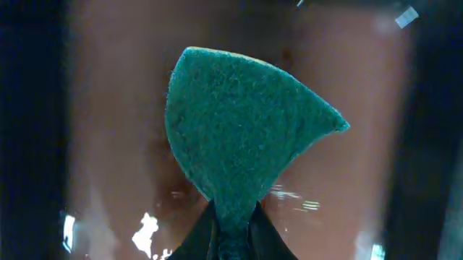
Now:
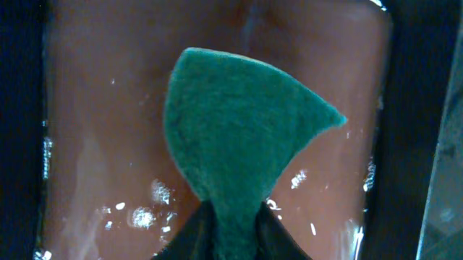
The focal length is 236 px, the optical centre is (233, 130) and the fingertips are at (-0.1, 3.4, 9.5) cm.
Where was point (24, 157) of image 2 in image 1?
[46, 156]
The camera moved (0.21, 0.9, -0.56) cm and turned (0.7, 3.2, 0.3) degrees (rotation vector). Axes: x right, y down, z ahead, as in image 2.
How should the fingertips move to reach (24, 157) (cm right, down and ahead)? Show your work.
Same point in image 1: (46, 156)
Lens distortion: small
With the camera's turn undone = (46, 156) rotated by (-0.7, -3.2, -0.3) degrees = (23, 161)
Shift in y = 161 − 157 = 4 px, too small to triangulate
Depth by eye ≈ 10.4 cm
Right of the camera ≈ -9.4 cm
Down from the camera ≈ 1.2 cm
Offset = (right, down, depth) − fingertips = (-9.4, 1.2, 10.4) − (-0.1, 3.4, 9.5) = (-9.3, -2.2, 0.9) cm
Between the fingers? no
